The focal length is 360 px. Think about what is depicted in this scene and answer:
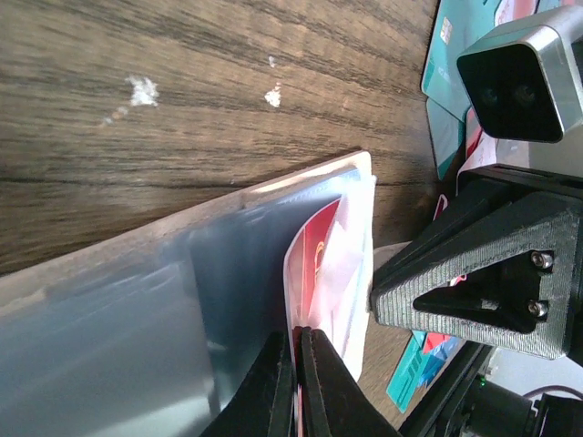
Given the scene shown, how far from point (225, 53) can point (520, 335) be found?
0.14m

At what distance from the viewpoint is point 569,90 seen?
12.1 centimetres

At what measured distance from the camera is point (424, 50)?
0.14 meters

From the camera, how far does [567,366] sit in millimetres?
604

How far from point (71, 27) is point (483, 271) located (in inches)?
6.76

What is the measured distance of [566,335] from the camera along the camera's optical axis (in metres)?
0.13

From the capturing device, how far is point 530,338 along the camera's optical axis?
136mm

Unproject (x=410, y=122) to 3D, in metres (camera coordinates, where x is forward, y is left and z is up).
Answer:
(0.148, -0.048, 0.041)

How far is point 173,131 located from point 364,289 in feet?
0.32

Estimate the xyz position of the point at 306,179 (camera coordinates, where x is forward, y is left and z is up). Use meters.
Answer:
(0.102, -0.003, 0.012)

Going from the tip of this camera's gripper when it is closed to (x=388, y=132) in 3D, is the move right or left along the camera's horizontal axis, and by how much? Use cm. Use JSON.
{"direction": "right", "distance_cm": 3.5}

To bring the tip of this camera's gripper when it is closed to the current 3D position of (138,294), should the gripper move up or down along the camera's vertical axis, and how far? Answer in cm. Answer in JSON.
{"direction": "up", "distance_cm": 2.1}

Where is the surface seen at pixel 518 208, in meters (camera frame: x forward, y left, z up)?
(0.133, -0.084, 0.005)

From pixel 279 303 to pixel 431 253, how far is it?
0.07 metres

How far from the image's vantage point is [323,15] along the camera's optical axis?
0.306 ft

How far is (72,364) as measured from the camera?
0.204 ft

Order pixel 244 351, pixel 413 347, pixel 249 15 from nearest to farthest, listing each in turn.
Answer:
pixel 249 15 < pixel 244 351 < pixel 413 347

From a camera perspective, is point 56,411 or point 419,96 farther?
point 419,96

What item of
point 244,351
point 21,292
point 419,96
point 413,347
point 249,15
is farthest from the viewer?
point 413,347

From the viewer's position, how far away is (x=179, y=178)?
0.236ft

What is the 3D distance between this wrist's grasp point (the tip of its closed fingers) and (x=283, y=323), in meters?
0.01

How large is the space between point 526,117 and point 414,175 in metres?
0.05

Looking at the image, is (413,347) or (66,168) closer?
(66,168)

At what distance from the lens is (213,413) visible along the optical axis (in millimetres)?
93

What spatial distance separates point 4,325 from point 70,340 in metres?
0.01

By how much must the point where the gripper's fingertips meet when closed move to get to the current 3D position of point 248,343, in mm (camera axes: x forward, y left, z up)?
(2, 13, 1)

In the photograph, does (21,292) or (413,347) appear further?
(413,347)
